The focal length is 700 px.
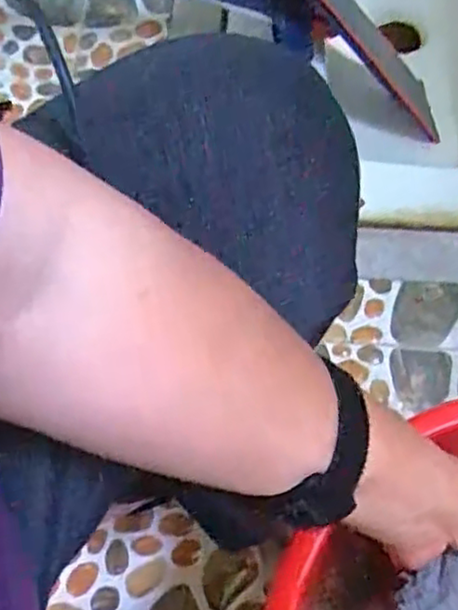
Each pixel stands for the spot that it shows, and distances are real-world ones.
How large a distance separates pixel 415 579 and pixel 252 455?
6.86 inches

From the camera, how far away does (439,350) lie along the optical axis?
0.711 m

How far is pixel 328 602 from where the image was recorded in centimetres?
54.8

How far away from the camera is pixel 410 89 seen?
0.995m

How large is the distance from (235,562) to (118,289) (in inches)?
19.35

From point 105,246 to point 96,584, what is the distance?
1.691 ft

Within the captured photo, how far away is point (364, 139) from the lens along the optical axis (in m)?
1.023

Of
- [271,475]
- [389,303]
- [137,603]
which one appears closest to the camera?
[271,475]

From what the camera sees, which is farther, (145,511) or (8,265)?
(145,511)

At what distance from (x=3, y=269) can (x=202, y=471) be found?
0.387 ft

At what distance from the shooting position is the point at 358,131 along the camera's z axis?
1.028m

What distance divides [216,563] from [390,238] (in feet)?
1.252

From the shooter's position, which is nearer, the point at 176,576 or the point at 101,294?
the point at 101,294

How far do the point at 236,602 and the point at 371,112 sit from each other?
27.56 inches

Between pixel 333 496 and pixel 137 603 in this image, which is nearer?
pixel 333 496

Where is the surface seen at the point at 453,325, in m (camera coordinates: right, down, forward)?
(0.234, 0.022, 0.715)

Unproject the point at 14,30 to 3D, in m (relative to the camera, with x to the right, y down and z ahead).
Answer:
(-0.267, -0.344, 0.880)

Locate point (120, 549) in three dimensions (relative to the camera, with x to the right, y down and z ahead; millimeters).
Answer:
(-102, 231, 664)

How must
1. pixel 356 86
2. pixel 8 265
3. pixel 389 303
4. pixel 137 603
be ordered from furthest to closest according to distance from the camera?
1. pixel 356 86
2. pixel 389 303
3. pixel 137 603
4. pixel 8 265

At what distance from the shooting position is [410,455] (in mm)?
315

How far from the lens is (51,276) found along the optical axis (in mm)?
224

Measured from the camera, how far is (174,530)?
2.195ft

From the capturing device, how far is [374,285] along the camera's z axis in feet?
2.443
